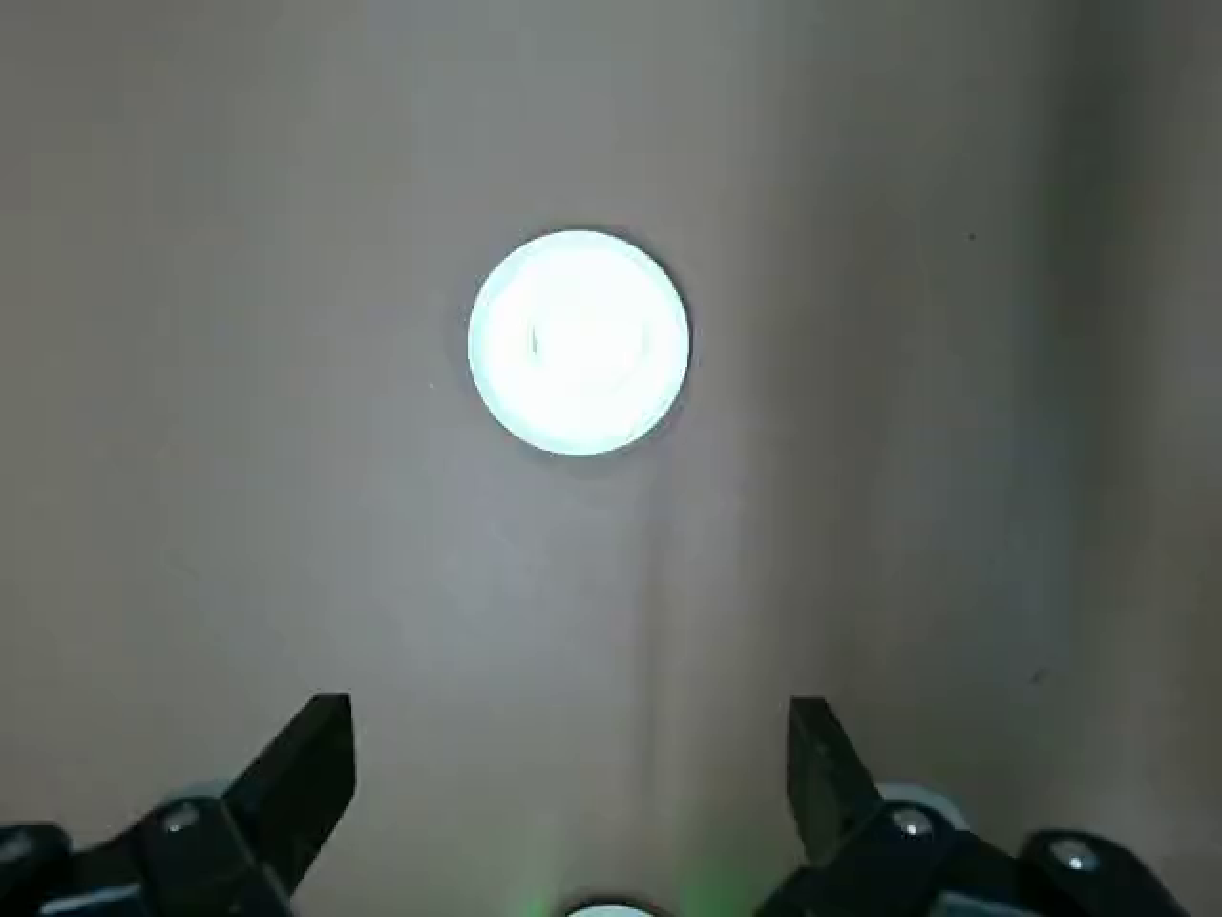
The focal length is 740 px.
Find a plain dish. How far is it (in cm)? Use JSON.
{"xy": [579, 344], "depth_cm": 63.4}
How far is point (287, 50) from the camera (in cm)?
61.1
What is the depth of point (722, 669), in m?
0.677
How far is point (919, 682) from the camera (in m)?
0.671
